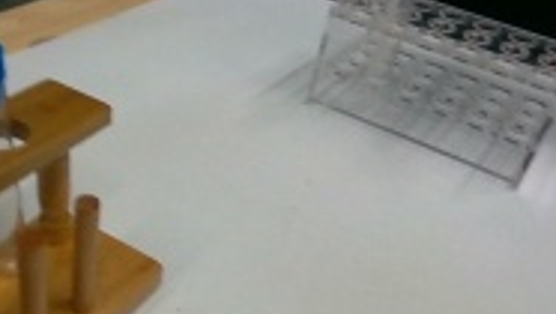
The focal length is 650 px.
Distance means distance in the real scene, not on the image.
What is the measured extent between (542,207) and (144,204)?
9.81 inches

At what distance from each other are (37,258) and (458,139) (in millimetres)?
338

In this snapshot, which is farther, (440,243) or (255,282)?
(440,243)

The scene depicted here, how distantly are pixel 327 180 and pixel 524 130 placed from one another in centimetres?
13.2

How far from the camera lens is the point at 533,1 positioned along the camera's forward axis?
101.7 cm

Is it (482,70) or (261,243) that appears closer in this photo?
(261,243)

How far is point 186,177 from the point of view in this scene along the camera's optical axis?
382 mm

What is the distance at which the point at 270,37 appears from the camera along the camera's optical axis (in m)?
0.578

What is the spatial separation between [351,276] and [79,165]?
0.546ft

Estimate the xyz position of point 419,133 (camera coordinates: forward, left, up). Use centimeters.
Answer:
(47.3, -9.6, 1.5)

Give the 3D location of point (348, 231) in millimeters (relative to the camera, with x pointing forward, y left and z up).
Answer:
(368, -38, -42)

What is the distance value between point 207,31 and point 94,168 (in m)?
0.226

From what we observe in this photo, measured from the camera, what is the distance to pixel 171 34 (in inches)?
21.48

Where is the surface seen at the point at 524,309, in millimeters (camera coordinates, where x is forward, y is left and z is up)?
(344, -125, -79)

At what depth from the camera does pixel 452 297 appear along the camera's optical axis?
1.114ft

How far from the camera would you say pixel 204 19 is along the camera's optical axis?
0.582 meters

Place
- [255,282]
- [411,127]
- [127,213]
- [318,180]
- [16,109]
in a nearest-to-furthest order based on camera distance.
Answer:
[16,109], [255,282], [127,213], [318,180], [411,127]

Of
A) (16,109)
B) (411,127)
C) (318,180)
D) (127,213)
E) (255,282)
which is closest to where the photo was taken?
(16,109)

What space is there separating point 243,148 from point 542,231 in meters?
0.186

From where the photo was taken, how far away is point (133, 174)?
0.373 m

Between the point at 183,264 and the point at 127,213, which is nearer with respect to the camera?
the point at 183,264

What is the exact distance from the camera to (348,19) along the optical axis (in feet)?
1.488

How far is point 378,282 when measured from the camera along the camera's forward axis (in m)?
0.338
